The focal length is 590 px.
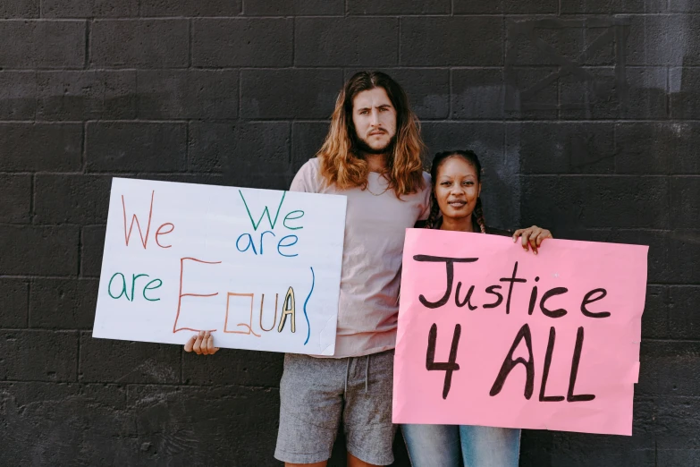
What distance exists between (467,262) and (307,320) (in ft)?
2.00

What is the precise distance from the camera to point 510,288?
6.64ft

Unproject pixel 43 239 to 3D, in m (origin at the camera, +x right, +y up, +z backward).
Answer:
(-1.47, -0.03, -2.83)

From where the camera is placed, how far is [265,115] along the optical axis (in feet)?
9.21

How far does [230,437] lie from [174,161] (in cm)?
135

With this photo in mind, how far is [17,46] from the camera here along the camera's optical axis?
286cm

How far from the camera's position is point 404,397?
6.52 ft

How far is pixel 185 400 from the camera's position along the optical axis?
282 cm

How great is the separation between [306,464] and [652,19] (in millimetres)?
2484

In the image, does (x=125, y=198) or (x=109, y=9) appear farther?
(x=109, y=9)

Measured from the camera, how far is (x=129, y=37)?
9.31 ft

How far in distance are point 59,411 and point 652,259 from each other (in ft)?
9.52

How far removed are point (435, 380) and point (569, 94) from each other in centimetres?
156

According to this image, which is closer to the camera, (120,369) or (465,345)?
(465,345)

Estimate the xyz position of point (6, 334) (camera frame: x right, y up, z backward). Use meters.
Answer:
(-1.66, -0.49, -2.85)

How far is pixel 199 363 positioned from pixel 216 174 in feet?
2.97

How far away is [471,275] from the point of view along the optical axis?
2.03 metres

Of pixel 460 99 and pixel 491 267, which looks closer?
pixel 491 267

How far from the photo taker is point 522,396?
200 cm

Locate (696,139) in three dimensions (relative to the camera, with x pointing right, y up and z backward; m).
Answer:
(1.61, 0.44, -2.73)

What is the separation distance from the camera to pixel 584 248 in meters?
2.03
